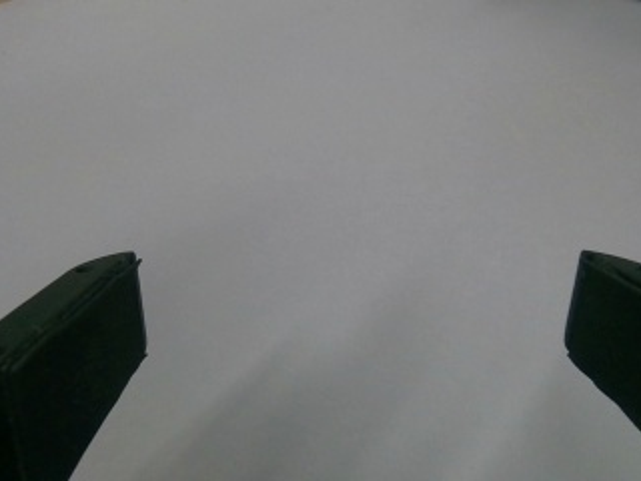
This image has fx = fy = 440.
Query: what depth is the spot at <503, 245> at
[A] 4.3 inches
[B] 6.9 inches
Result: [B]
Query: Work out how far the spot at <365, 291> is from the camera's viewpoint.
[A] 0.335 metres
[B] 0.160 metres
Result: [B]
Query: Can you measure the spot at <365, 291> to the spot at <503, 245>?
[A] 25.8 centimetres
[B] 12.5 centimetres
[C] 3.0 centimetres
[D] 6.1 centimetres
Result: [D]
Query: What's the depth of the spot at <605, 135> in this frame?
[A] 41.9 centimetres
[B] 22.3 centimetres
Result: [B]
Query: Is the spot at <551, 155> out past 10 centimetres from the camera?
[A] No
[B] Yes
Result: [B]
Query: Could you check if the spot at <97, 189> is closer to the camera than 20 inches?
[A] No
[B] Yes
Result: [B]
